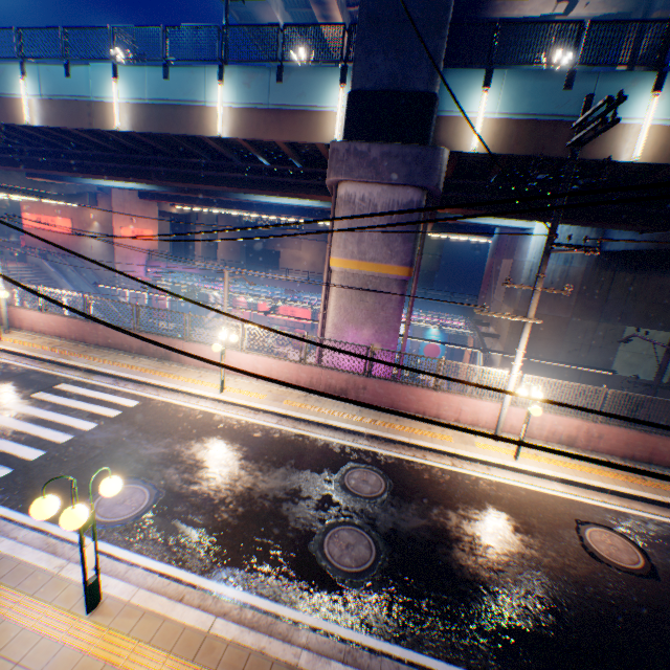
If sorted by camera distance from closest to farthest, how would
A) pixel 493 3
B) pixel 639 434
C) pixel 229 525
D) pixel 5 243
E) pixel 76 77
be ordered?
pixel 229 525 → pixel 639 434 → pixel 76 77 → pixel 493 3 → pixel 5 243

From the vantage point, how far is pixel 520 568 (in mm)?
6766

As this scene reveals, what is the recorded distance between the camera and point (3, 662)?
14.1ft

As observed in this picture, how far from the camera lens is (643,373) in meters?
20.1

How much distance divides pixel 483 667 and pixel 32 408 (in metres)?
12.8

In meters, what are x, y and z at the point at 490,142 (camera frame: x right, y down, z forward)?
(5.46, -6.75, 11.77)

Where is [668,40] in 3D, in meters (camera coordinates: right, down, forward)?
(9.96, -8.80, 10.01)

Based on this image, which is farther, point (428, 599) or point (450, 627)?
point (428, 599)

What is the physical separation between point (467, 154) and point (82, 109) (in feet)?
55.3

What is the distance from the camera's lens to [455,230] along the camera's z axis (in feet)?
101

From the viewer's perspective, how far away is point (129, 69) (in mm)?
14141

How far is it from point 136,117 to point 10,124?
23.5 feet

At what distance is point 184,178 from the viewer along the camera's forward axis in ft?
60.2

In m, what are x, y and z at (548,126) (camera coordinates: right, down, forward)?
(7.17, -7.03, 11.28)

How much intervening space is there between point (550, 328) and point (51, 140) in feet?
99.9

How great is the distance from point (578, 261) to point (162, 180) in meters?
24.2

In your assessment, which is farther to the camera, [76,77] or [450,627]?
[76,77]

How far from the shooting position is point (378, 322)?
13477mm

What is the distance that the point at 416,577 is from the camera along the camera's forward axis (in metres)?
6.33

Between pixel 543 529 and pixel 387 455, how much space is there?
4051 millimetres

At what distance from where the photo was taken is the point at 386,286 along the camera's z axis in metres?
13.1

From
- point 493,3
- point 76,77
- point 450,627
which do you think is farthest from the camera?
point 493,3

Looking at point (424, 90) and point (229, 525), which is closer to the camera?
point (229, 525)
